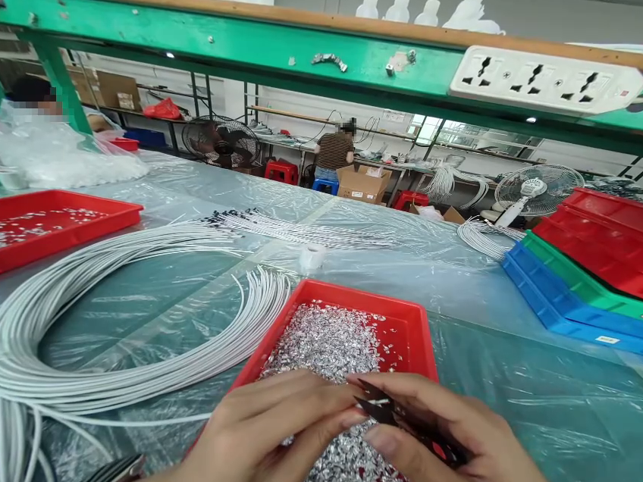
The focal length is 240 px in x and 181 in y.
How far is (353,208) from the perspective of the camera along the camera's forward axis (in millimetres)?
1048

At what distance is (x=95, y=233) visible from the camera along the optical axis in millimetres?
600

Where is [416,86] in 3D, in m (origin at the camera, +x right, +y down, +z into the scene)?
(0.119, -0.253, 0.286)

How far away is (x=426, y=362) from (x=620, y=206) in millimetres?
604

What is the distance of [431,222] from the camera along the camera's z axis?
1.026 m

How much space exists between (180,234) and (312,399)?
644 mm

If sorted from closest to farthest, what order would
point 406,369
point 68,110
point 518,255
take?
point 406,369
point 518,255
point 68,110

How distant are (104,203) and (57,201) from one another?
121mm

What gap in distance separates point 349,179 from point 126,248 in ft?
4.380

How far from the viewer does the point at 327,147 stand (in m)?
2.449

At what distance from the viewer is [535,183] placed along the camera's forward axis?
134.2 cm

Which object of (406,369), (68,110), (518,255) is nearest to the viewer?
(406,369)

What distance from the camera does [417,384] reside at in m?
0.131

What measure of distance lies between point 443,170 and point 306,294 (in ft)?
8.502

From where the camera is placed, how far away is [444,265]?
2.297ft

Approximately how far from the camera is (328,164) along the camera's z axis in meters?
2.501

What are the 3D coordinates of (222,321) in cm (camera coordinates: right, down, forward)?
(-16.7, 18.5, 42.1)

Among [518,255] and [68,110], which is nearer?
[518,255]

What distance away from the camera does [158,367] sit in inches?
11.75

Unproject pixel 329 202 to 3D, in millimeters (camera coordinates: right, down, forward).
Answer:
(46, -236, 1091)

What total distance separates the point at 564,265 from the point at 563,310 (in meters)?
0.135
